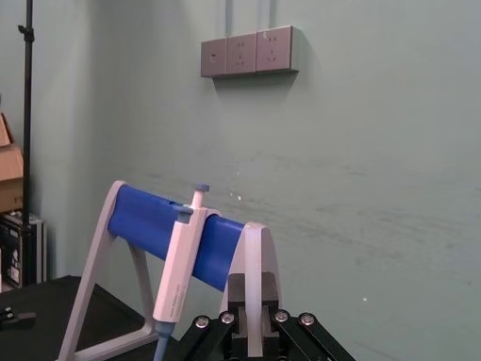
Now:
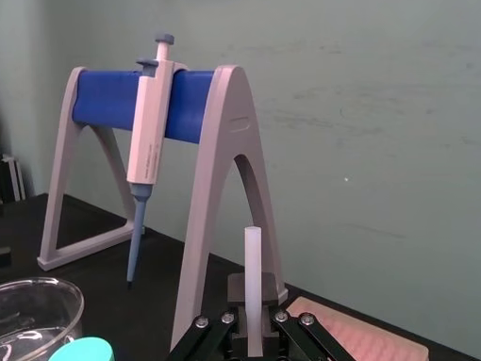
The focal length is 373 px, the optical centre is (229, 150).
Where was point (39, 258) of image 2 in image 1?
out of view
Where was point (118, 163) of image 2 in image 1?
[143, 268]
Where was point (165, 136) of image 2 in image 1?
[192, 275]
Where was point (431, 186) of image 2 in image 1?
[452, 322]
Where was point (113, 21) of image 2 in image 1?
[153, 111]
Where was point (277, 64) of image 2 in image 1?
[303, 176]
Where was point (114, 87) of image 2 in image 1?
[150, 213]
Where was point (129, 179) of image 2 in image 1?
[155, 316]
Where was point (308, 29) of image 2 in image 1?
[334, 149]
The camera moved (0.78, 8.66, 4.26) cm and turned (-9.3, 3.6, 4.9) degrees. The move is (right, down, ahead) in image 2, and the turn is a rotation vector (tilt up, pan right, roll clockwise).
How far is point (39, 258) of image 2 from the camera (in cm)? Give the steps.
In image 1: out of view, so can't triangulate
Estimated depth ≈ 51.9 cm
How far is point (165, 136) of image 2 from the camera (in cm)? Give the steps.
In image 1: (192, 275)
Lens distortion: small
Corrected for the turn = (192, 275) rotated by (9.3, -3.6, -4.9) degrees = (178, 215)
Parallax in y = 215 - 136 = 79 px
Pixels from centre = 215 - 150 = 65 px
Depth = (focal length * move down - pixels from centre * move ahead) / parallax = (373 * 8.66 - 65 * 4.26) / 79 = (3230.18 - 276.9) / 79 = 2953.28 / 79 = 37.4 cm
